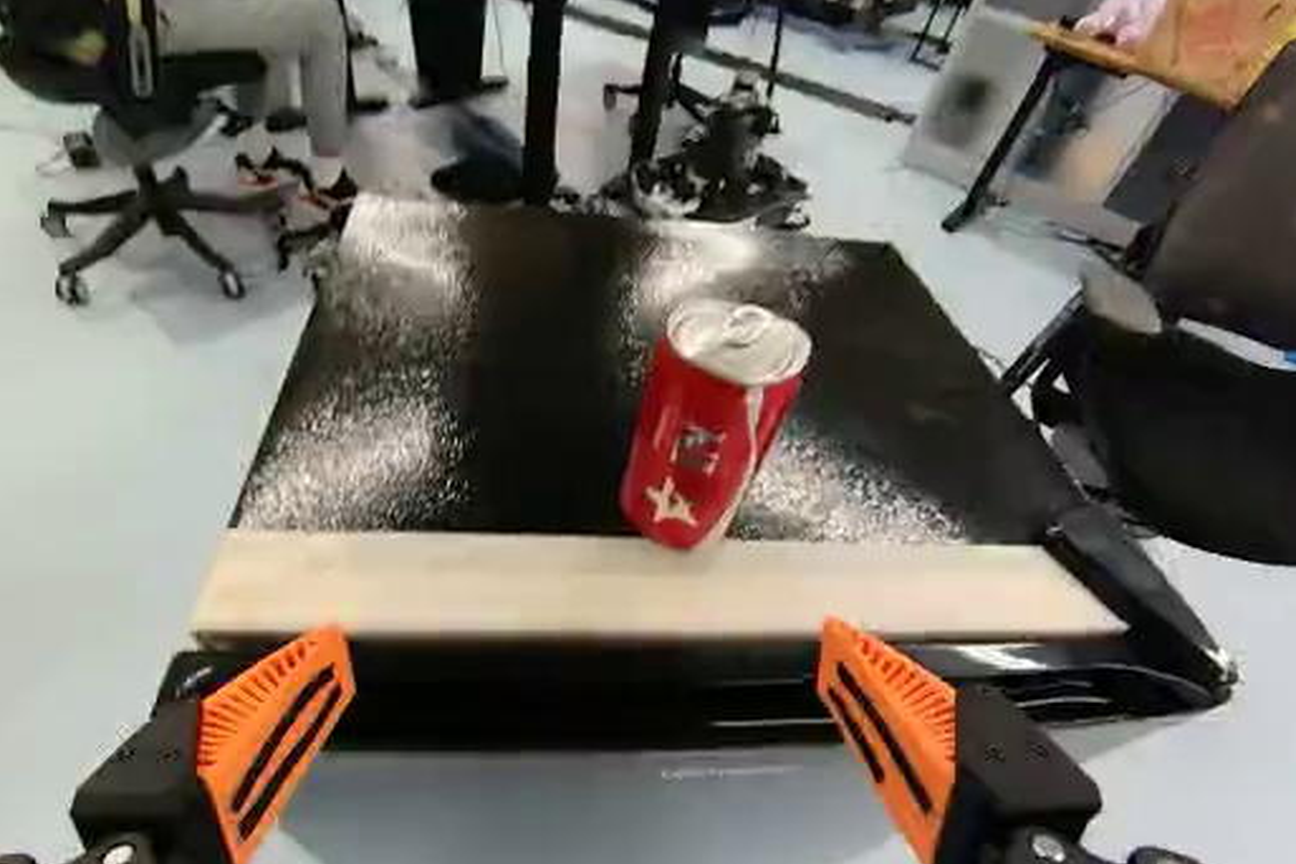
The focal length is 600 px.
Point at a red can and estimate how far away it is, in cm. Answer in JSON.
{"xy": [711, 428], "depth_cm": 23.0}
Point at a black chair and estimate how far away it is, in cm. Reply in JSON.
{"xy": [1206, 445], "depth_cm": 100.1}
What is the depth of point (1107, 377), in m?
1.088
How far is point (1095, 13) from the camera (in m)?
2.169
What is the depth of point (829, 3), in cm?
451.9
